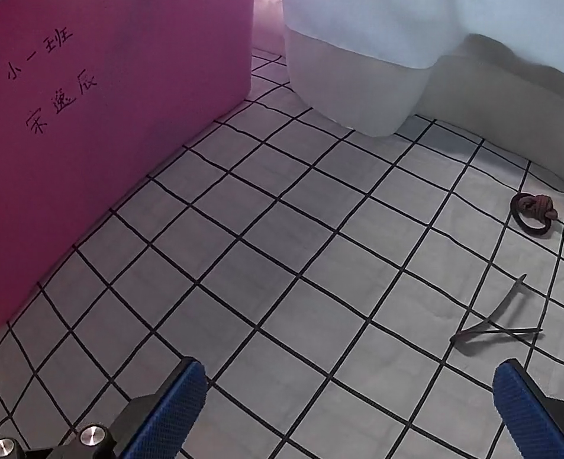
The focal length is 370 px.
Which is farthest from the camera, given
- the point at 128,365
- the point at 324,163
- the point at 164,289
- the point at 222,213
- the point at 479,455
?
the point at 324,163

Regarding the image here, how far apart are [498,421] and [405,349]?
67mm

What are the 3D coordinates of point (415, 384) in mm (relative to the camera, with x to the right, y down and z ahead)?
(67, 80, 166)

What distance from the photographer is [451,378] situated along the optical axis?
0.540 ft

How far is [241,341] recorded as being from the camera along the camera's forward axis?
0.618ft

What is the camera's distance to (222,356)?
7.23 inches

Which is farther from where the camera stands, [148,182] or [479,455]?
[148,182]

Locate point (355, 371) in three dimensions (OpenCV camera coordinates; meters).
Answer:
(0.036, 0.073, 0.173)

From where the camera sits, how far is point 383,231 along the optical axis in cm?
22.5

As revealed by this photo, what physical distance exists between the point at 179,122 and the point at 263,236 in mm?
114

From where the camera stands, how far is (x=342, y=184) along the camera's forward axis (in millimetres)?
251

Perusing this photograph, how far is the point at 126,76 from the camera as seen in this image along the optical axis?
195 mm

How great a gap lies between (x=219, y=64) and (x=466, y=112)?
0.703 feet

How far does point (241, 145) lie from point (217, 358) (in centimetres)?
16.6

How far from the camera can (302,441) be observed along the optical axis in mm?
154

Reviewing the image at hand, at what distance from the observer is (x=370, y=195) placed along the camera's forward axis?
0.801 feet

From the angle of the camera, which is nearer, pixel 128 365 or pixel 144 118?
pixel 128 365

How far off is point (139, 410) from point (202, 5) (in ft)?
0.76

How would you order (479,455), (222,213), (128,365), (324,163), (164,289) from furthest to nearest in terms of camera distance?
(324,163), (222,213), (164,289), (128,365), (479,455)

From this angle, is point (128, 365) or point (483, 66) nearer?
point (128, 365)

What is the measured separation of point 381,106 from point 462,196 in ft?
0.31

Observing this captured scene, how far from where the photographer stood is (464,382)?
162 millimetres

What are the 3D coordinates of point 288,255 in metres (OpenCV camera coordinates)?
(0.004, 0.016, 0.219)
